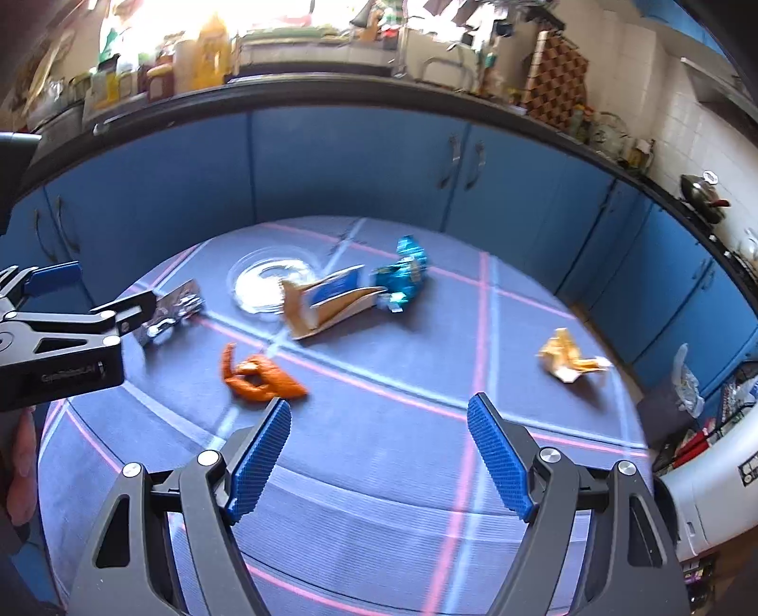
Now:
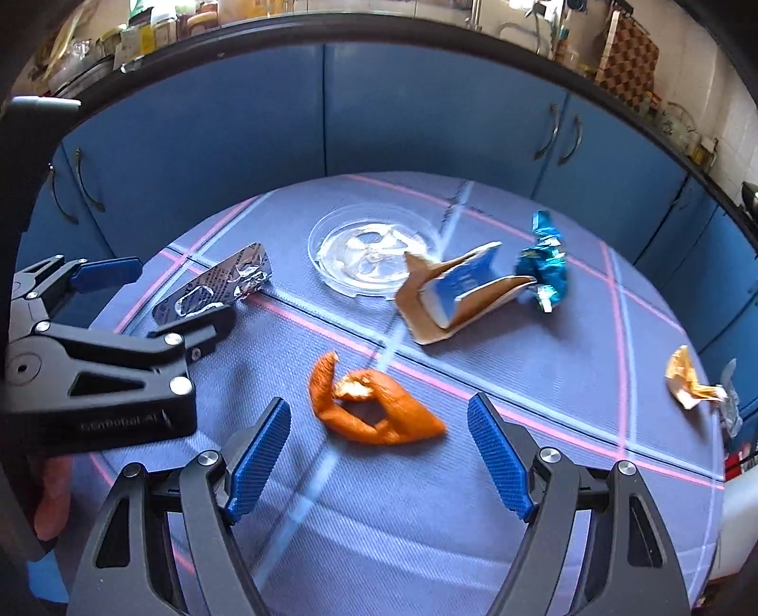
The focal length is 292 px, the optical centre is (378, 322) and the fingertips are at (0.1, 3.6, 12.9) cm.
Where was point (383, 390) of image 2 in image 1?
[263, 364]
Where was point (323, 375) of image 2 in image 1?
[225, 355]
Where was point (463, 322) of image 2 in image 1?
[324, 323]
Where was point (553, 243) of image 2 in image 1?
[408, 259]
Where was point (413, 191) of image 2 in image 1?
[312, 233]
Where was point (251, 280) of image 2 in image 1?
[190, 304]
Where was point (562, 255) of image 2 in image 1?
[409, 268]
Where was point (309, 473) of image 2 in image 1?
[219, 421]
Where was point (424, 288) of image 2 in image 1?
[297, 302]
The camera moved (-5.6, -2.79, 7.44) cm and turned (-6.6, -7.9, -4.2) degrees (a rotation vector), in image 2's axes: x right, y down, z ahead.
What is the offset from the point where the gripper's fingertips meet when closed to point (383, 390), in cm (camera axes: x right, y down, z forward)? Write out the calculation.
Same point in image 1: (263, 364)
Lens distortion: too large to triangulate
Estimated depth ≈ 12.4 cm
Right of the camera = (x - centre x) · depth / focal length = (383 - 378) · 12.4 / 292 = 0.2 cm
Down from the camera = (y - centre y) · depth / focal length = (390 - 322) · 12.4 / 292 = 2.9 cm
Offset = (right, down, depth) - fingertips = (0.2, 2.9, 12.4) - (0.1, 3.6, 12.9) = (0.1, -0.7, -0.5) cm
Between the fingers? yes
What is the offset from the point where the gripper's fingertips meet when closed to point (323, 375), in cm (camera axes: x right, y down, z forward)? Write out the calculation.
Same point in image 1: (225, 355)
Lens distortion: large, but it has little effect on this depth
Without the rotation = (225, 355) rotated by (6.6, 7.9, 4.2) degrees = (273, 311)
Parallax in y = 311 - 375 = -64 px
Pixels from centre = 311 - 322 = -11 px
Depth = (focal length · move down - pixels from centre · move ahead) / parallax = (292 · (-2.79) - (-11) · 7.44) / (-64) = (-814.68 - (-81.84)) / (-64) = -732.84 / (-64) = 11.5 cm
Right of the camera = (x - centre x) · depth / focal length = (323 - 378) · 11.5 / 292 = -2.2 cm
Down from the camera = (y - centre y) · depth / focal length = (375 - 322) · 11.5 / 292 = 2.1 cm
Offset = (right, down, depth) - fingertips = (-2.2, 2.1, 11.5) - (0.1, 3.6, 12.9) = (-2.3, -1.5, -1.4) cm
Between the fingers? maybe
